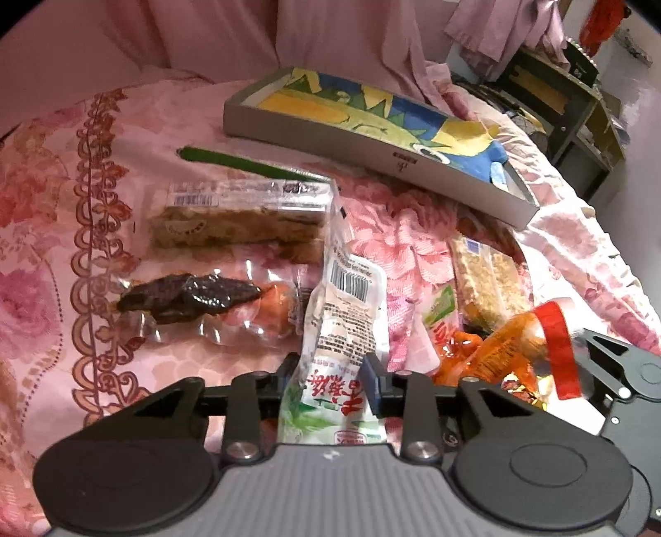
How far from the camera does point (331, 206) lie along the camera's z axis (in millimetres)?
211

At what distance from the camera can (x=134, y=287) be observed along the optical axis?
0.15m

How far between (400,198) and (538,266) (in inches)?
7.67

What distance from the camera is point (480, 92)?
574mm

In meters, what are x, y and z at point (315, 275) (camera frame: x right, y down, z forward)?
(-0.012, -0.008, 0.209)

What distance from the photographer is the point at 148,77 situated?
1.032 feet

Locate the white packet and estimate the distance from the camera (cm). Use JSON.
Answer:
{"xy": [343, 314], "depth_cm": 15.6}

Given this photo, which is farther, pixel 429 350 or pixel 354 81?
pixel 354 81

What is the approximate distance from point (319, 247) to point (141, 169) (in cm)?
16.6

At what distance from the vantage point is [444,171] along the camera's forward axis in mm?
266

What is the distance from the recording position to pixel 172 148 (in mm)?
224

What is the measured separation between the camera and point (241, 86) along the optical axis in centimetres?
35.4

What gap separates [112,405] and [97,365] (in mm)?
26

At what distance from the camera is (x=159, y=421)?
0.203ft

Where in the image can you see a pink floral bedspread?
(53,230)

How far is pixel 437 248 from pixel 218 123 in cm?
26.1

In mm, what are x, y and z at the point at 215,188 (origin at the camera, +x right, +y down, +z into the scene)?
(-78, -65, 186)

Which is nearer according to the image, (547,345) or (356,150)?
(547,345)
